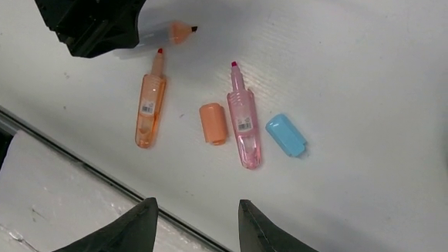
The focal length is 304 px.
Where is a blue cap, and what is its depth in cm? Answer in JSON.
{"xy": [286, 135], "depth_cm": 30.5}
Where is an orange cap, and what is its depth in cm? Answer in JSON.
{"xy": [213, 123], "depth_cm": 32.3}
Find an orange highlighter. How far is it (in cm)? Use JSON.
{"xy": [149, 108], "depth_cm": 34.3}
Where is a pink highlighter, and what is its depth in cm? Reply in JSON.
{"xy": [244, 123], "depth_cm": 31.6}
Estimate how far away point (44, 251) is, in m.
0.42
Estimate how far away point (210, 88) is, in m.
0.34
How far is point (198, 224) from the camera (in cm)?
35.8
